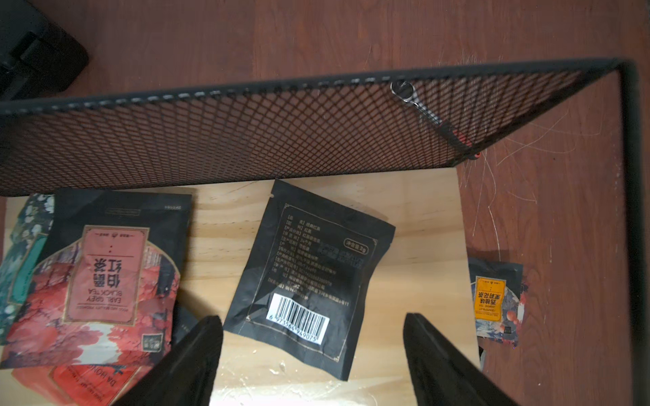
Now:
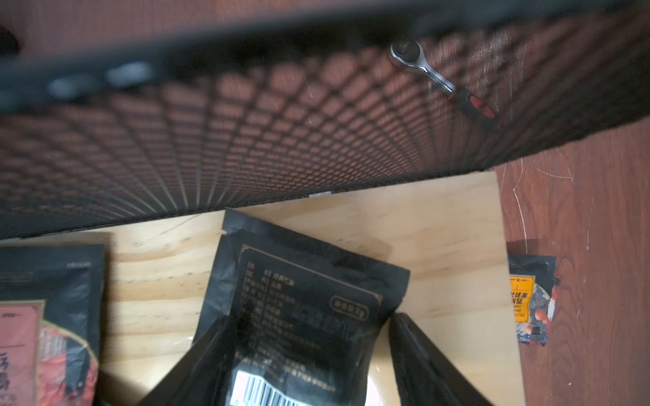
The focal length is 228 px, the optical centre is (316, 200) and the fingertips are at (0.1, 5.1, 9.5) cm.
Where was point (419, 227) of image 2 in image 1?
[405, 201]
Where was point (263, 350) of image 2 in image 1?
[294, 278]
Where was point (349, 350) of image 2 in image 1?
[354, 274]
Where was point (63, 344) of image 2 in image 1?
[159, 259]
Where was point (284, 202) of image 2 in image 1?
[315, 177]
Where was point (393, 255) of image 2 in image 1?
[387, 219]
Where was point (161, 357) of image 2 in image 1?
[220, 279]
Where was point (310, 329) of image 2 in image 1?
[329, 260]
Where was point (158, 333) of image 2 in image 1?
[220, 261]
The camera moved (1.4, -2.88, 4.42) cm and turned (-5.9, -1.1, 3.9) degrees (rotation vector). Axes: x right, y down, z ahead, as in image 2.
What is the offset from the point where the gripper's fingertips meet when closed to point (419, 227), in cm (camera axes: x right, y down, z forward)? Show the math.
In image 1: (405, 201)
Lens distortion: small
Corrected for the turn = (405, 201) rotated by (5.9, 1.1, -3.9) degrees = (410, 171)
Shift in y = 171 - 227 = -56 px
Pixels from centre = 171 - 200 = -29 px
Depth = (focal length * move down - pixels from centre * move ahead) / shift = (228 * (-2.88) - (-29) * 4.42) / (-56) = (-656.64 - (-128.18)) / (-56) = -528.46 / (-56) = 9.4 cm
Right of the camera = (x - centre x) * depth / focal length = (419 - 316) * 9.4 / 228 = 4.2 cm
Down from the camera = (y - centre y) * depth / focal length = (227 - 200) * 9.4 / 228 = 1.1 cm
Offset = (right, down, depth) - fingertips = (4.2, 1.1, 9.4) - (0.1, 5.1, 9.5) = (4.1, -4.0, -0.1) cm
Between the fingers? no
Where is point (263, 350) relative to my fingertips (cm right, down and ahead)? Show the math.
In image 1: (294, 278)
Lens distortion: small
Corrected for the turn = (294, 278) rotated by (5.9, 1.1, -3.9) degrees = (303, 254)
Shift in y = 254 - 350 = -96 px
Pixels from centre = 254 - 200 = 54 px
Depth = (focal length * move down - pixels from centre * move ahead) / shift = (228 * (-2.88) - 54 * 4.42) / (-96) = (-656.64 - 238.68) / (-96) = -895.32 / (-96) = 9.3 cm
Right of the camera ≈ -2.2 cm
Down from the camera ≈ 5.7 cm
Offset = (right, down, depth) - fingertips = (-2.2, 5.7, 9.3) - (0.1, 5.1, 9.5) = (-2.3, 0.6, -0.2) cm
Between the fingers? maybe
